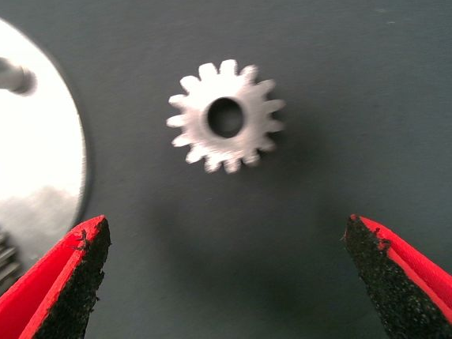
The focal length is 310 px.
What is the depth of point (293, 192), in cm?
13.9
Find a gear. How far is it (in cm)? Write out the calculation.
Pixel: (239, 88)
Endpoints: (222, 163), (229, 60)
Size in pixels = √((229 − 222)² + (163 − 60)²) = 103 px
Actual size ≈ 3.8 cm
Depth = focal length × actual size / size in pixels = 310 × 3.8 / 103 = 11.4 cm
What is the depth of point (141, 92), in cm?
13.8
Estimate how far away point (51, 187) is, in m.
0.142
